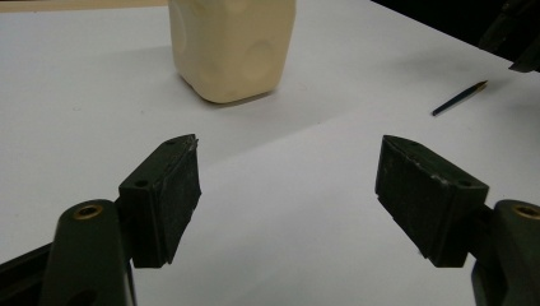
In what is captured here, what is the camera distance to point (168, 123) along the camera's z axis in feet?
0.711

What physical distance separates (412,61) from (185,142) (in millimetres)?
391

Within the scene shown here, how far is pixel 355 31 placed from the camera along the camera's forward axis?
1.452ft

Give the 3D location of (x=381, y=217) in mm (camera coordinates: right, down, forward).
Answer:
(75, 43, 185)

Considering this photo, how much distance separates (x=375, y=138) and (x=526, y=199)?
0.127 m

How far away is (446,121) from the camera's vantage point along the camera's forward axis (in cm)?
28.9

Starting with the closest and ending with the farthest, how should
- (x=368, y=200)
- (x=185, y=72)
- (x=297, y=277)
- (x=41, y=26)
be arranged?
(x=297, y=277), (x=368, y=200), (x=185, y=72), (x=41, y=26)

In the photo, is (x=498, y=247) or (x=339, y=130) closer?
(x=498, y=247)

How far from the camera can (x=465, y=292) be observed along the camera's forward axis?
15.7 centimetres

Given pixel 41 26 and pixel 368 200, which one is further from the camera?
pixel 41 26

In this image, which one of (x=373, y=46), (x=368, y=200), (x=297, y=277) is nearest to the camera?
(x=297, y=277)

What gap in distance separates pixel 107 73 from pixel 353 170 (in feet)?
0.767

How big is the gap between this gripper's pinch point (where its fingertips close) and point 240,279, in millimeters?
68

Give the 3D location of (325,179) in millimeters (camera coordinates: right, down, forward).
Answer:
(40, 19, 202)

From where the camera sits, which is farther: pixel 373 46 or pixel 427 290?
pixel 373 46

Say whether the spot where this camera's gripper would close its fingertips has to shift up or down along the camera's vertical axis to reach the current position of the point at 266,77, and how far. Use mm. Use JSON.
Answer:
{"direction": "up", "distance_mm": 74}

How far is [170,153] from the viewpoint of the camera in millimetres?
89

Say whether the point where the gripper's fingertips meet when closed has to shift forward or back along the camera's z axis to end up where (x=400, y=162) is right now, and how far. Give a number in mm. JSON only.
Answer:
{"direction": "back", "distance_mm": 24}

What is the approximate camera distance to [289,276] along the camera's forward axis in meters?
0.147

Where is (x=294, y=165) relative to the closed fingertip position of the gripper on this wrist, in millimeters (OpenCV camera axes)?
(9, 1, 93)

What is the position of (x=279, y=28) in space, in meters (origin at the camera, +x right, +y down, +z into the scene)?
(0.007, -0.097, 0.214)

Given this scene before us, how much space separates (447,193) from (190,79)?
0.707ft

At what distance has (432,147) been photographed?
25.3 cm

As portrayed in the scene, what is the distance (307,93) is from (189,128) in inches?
5.05

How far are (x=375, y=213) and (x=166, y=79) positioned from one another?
21.4cm

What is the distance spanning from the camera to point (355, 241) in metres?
0.168

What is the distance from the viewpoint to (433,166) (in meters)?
0.080
